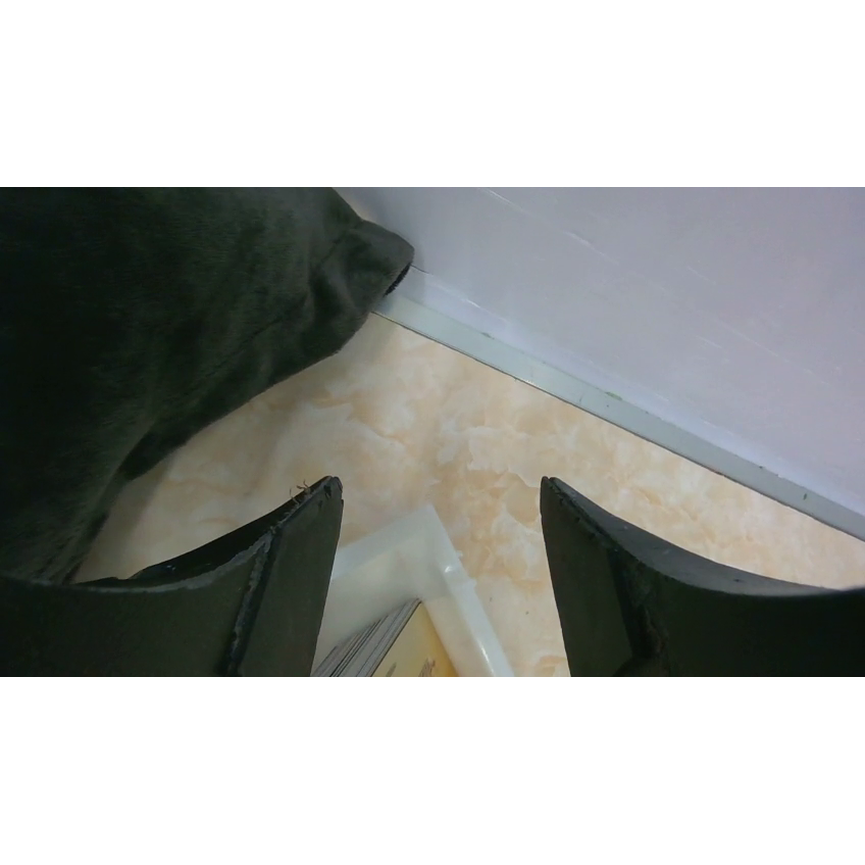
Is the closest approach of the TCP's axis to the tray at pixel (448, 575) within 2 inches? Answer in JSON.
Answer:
{"answer": false}
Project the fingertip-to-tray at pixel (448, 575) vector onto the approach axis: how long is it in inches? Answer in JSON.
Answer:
{"answer_in": 1.0}
